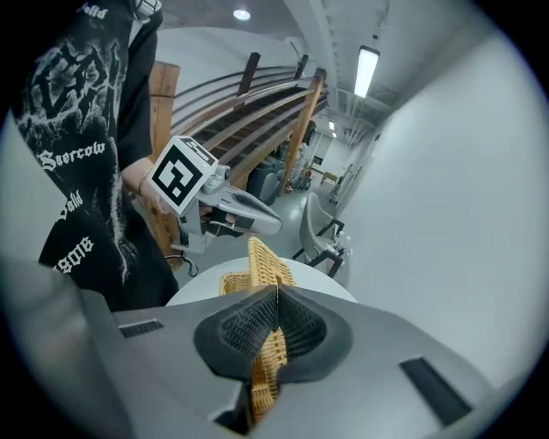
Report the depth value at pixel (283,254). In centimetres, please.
Approx. 158.7 cm.
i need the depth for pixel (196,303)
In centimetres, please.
Approx. 6.0 cm.
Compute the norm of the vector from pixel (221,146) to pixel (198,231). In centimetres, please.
Approx. 191.1 cm.
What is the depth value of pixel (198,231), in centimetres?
Approx. 15.8 cm.
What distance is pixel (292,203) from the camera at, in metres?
Approx. 2.759 m.
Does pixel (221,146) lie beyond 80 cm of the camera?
Yes.
